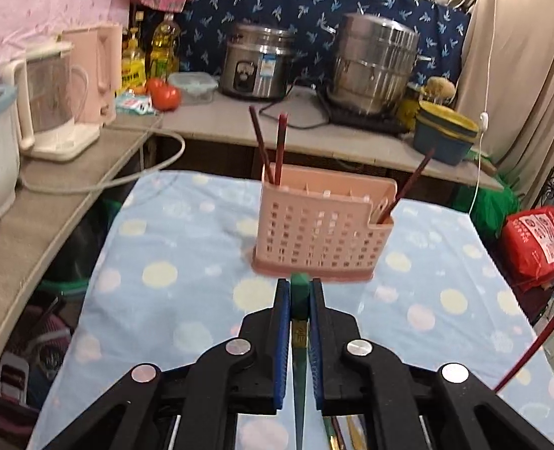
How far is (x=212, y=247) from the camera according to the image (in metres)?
0.474

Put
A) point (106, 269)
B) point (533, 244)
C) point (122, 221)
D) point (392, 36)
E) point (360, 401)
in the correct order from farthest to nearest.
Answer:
point (533, 244) → point (392, 36) → point (122, 221) → point (106, 269) → point (360, 401)

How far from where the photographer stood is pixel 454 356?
0.350m

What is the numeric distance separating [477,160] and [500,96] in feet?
1.298

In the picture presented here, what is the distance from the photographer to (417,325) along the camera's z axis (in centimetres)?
39.5

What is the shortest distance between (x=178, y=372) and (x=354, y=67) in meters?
0.949

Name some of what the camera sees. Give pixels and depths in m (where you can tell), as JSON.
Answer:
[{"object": "green chopstick", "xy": [299, 383]}, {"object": "pink holder", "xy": [324, 227], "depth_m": 0.391}, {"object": "desk", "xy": [178, 243], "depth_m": 0.469}]

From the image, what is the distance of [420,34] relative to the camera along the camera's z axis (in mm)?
1009

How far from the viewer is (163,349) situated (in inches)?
12.75

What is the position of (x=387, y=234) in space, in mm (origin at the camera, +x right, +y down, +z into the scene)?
(153, 14, 411)

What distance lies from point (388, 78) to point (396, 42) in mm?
120

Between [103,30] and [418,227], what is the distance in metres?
0.792

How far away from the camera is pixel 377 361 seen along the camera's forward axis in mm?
77

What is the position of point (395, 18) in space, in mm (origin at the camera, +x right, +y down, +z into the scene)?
(474, -845, 993)

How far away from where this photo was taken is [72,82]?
514 millimetres

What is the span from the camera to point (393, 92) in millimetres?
864

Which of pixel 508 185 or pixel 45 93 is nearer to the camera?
pixel 45 93

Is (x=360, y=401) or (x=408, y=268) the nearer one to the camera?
(x=360, y=401)
